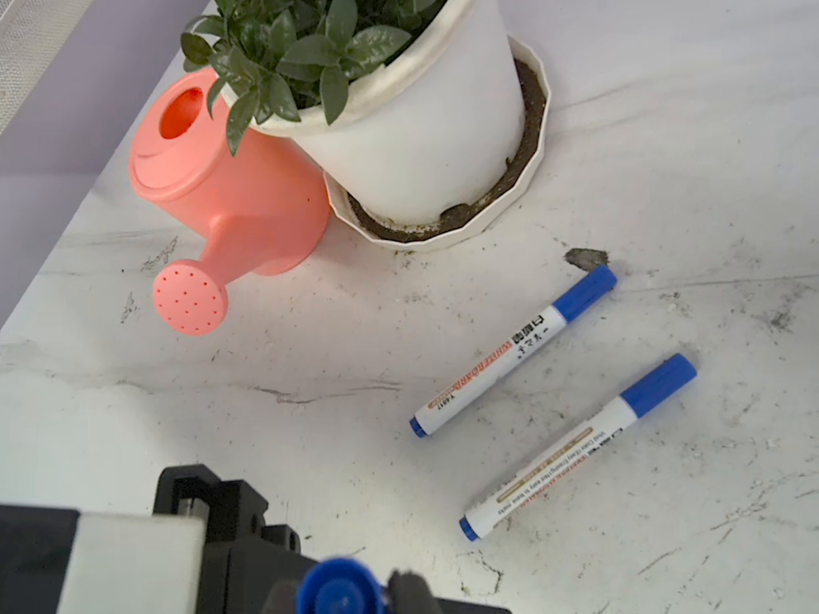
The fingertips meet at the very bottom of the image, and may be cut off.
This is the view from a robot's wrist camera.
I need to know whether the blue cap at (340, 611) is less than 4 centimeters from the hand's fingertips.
yes

